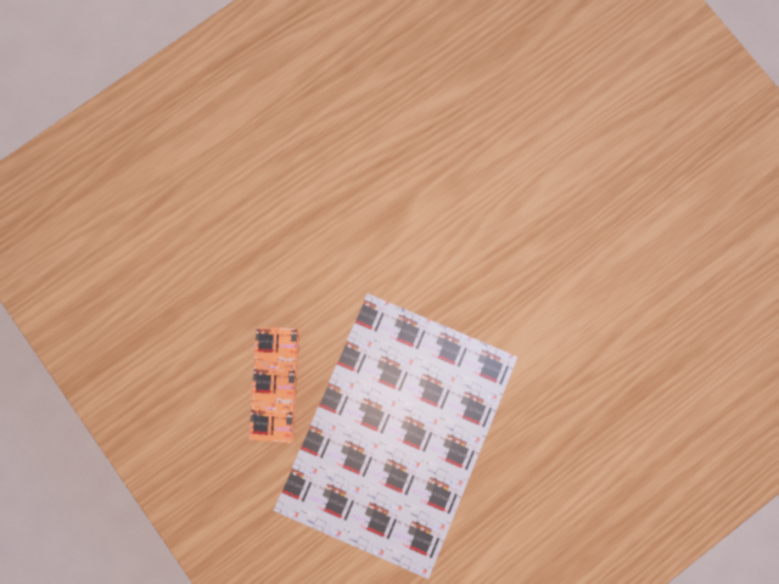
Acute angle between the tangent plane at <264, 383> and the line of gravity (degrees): 70
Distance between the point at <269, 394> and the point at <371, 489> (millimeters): 175
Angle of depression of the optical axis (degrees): 83
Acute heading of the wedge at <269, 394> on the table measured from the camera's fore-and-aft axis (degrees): 2
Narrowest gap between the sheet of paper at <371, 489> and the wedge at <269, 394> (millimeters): 12
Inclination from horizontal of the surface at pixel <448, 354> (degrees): 0
